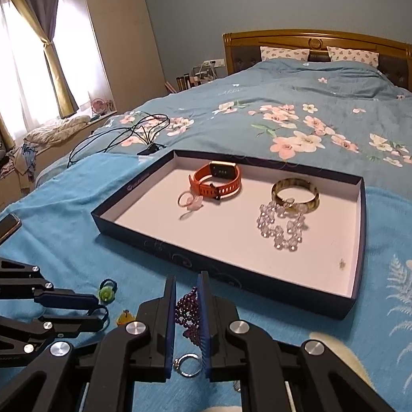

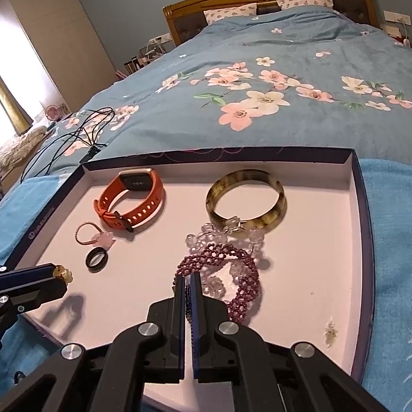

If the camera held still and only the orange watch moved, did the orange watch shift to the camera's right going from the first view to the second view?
No.
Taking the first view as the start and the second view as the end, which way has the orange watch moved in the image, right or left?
Left.
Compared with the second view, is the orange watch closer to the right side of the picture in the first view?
Yes.
